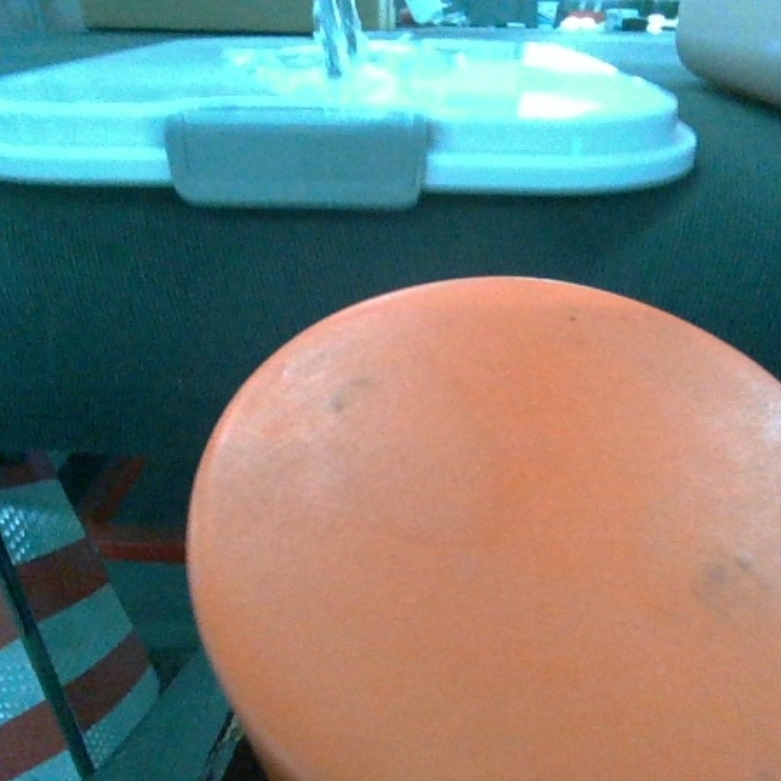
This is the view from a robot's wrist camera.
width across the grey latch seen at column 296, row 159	0.02 meters.
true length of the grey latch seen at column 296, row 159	0.06 meters.
